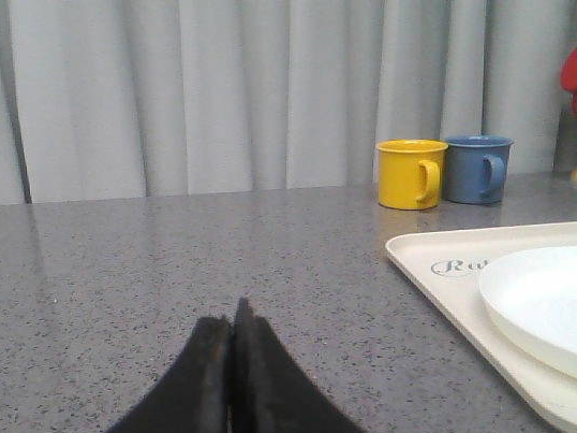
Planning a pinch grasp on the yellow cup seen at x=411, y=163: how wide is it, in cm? About 7.1 centimetres.
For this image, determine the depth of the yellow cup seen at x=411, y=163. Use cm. About 57.0 centimetres.
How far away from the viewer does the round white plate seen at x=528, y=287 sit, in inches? About 14.4 inches.
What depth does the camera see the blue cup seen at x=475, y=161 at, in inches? About 23.0 inches.
